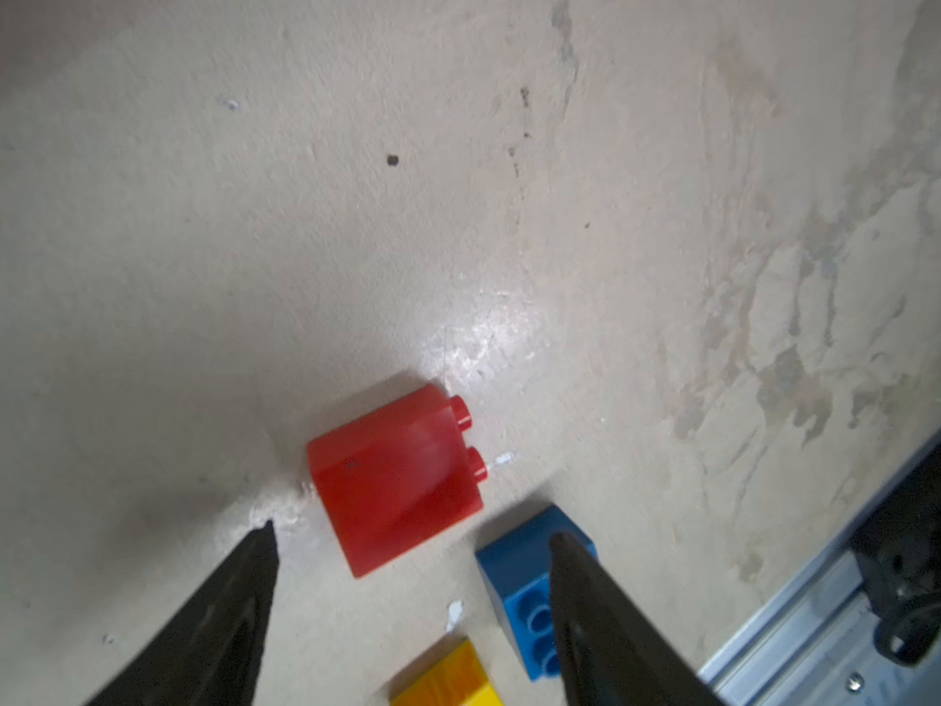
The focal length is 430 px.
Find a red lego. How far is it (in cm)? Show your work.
Pixel: (396, 478)
Endpoints: (327, 513), (467, 445)
Size in pixels = √((467 − 327)² + (513 − 445)²) = 156 px
Actual size ≈ 3.7 cm
Depth = focal length × actual size ÷ size in pixels = 430 × 3.7 ÷ 156 = 10.2 cm
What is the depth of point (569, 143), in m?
0.12
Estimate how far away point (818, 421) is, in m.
0.17
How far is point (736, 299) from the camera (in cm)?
14.8
